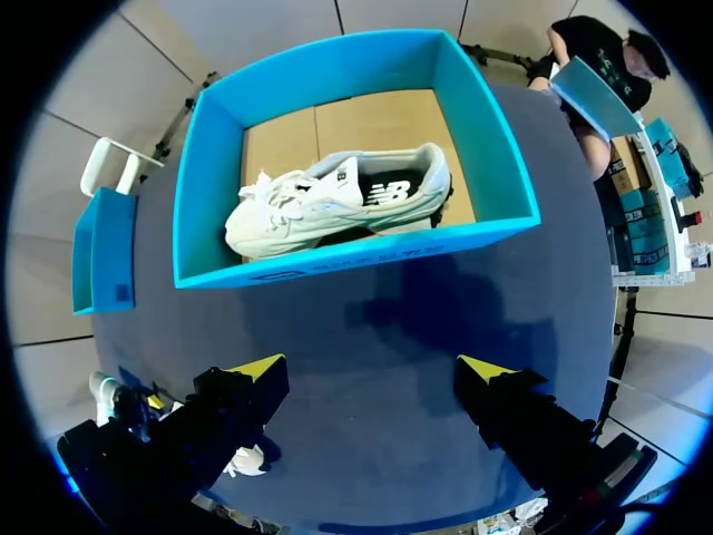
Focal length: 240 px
please estimate depth for the point at (290, 87)
In mm, please. Reply in plain English. About 265 millimeters.
nearer the camera? the point at (252, 310) or the point at (320, 210)
Reply in plain English. Pretty sure it's the point at (320, 210).
What's the straight distance from the point at (320, 210) over to the point at (290, 87) in mm? Reply in plain English. About 253 millimeters.
Between the point at (383, 165) and the point at (286, 116), which is further from where the shot was taken? Reply in plain English. The point at (286, 116) is the farther one.
